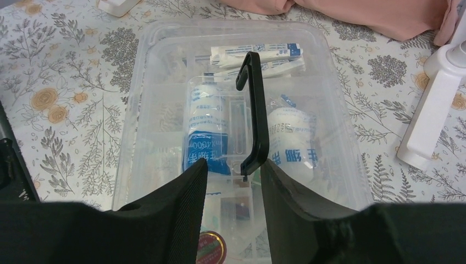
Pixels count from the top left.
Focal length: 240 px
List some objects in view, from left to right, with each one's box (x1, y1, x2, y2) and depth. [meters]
clear plastic container: [113, 20, 373, 263]; 0.174 m
white plastic object: [397, 41, 466, 170]; 0.325 m

